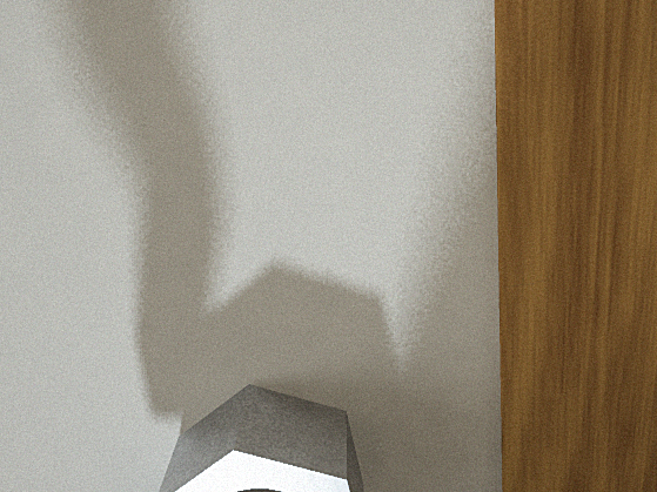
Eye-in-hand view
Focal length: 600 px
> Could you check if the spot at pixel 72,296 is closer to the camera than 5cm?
no
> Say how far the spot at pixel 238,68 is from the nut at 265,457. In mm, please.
59mm
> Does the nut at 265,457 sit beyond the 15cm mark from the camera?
no
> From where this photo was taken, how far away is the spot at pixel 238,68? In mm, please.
86mm
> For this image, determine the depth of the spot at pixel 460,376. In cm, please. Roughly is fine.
11cm
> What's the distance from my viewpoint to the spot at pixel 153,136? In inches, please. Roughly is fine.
4in
